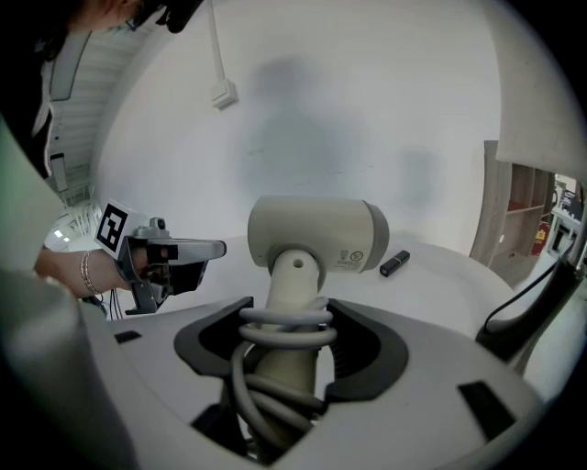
Q: Report the point-to-point distance between the barrel at pixel (316, 235) and the handle at pixel (292, 303). [inches]
A: 2.1 in
Q: The handle at pixel (292, 303) is how far from the camera, in inches?
A: 3.4 in
Q: the depth at the barrel at pixel (316, 235), in inches?
A: 4.3 in
Q: What's nearer the camera in this picture, the spot at pixel (391, 138) or the spot at pixel (352, 285)?
A: the spot at pixel (352, 285)
